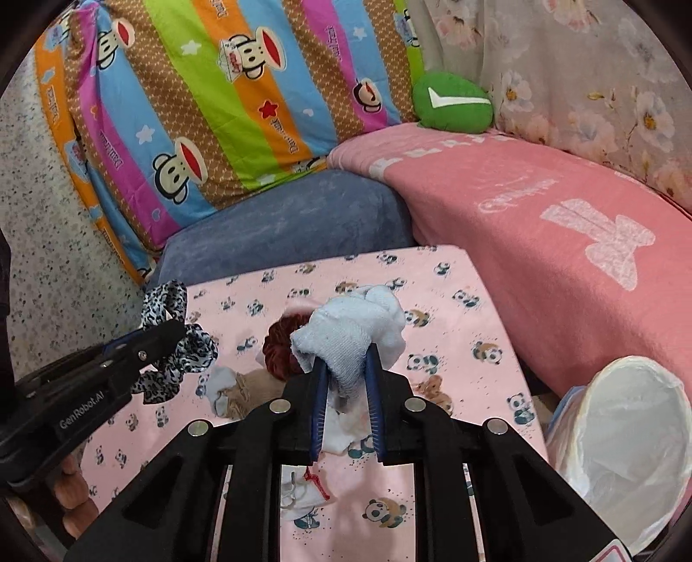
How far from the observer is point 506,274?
402mm

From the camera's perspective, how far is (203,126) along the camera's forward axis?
0.64m

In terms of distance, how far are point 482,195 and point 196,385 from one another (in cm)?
57.7

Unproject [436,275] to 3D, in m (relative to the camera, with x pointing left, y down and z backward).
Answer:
(-0.130, -0.024, -0.380)

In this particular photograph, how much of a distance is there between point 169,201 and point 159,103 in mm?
347

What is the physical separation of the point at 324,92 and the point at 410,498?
3.465 ft

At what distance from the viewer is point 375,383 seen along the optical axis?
0.300 feet

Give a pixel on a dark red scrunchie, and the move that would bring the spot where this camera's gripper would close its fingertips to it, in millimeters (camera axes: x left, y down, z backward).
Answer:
(281, 346), offset (65, 16, -122)

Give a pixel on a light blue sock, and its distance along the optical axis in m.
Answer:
(349, 329), 0.123 m

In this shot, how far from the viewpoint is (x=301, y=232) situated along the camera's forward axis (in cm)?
64.0

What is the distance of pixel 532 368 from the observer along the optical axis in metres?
0.39

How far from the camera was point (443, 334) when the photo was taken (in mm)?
301

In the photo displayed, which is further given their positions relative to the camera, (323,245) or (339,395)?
(323,245)

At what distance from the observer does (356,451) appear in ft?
0.72

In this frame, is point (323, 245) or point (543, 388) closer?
point (543, 388)

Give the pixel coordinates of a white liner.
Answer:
(627,441)

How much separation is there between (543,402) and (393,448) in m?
0.52

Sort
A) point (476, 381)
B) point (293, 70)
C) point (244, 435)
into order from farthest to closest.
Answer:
point (293, 70), point (476, 381), point (244, 435)

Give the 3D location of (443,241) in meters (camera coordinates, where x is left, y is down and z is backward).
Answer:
(-0.213, -0.110, -0.564)

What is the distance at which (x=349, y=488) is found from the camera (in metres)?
0.19
